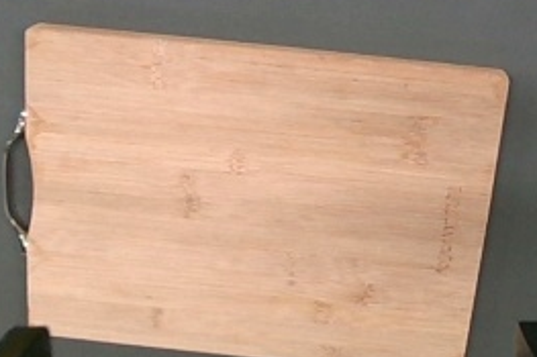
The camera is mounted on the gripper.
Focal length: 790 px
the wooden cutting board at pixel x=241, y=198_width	326 mm
